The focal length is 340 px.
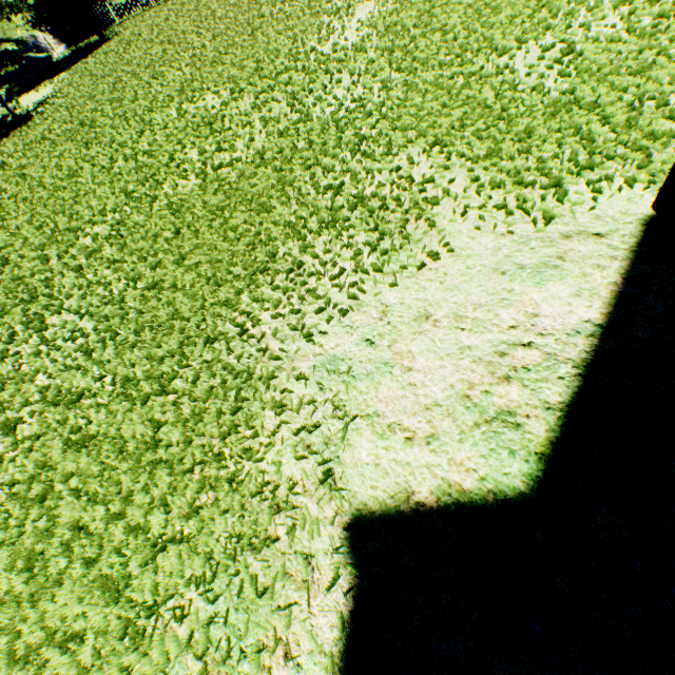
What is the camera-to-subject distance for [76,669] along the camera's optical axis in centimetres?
210

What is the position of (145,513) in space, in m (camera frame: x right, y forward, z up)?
(-1.42, 2.50, -1.30)

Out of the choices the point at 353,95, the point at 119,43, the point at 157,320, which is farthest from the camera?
the point at 119,43

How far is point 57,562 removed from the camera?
8.13ft

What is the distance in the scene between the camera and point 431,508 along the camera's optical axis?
2.06 metres

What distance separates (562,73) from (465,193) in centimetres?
234

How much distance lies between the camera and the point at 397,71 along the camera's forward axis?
5.58 metres

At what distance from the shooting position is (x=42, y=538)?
2609mm

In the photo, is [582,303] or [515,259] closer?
[582,303]

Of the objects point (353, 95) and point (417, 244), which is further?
point (353, 95)

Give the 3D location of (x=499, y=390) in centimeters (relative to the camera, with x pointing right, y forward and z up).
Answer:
(112, 234, -37)

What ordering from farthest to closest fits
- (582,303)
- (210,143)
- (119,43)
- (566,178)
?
(119,43) > (210,143) > (566,178) > (582,303)

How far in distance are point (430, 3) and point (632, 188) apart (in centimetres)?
668

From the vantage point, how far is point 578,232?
2.94 m

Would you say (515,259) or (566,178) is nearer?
(515,259)

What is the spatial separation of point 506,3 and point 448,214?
5.27 metres

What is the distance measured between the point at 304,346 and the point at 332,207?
6.26 ft

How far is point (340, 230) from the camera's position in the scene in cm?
364

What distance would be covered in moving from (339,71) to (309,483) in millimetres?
7098

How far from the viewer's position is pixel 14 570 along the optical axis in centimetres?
257

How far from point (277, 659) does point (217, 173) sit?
580 centimetres

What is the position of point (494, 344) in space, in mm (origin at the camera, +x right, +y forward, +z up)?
(1175, 2531, -51)

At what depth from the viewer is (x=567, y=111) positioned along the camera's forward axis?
372 cm
